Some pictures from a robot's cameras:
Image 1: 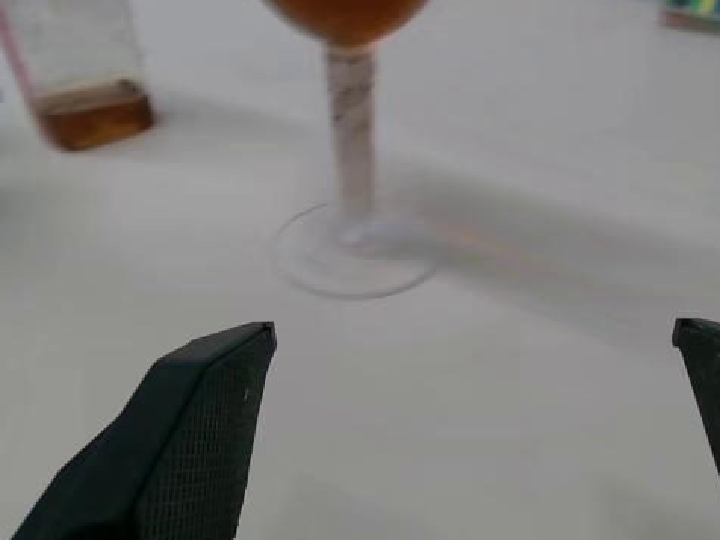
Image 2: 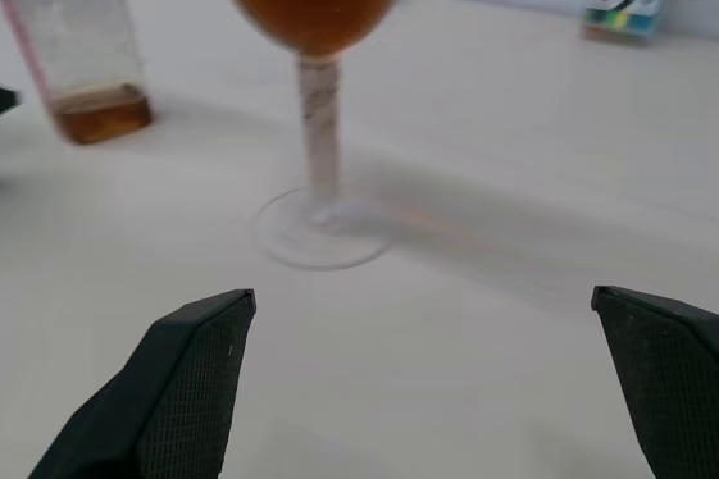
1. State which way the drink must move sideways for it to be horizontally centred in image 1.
right
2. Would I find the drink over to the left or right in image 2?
left
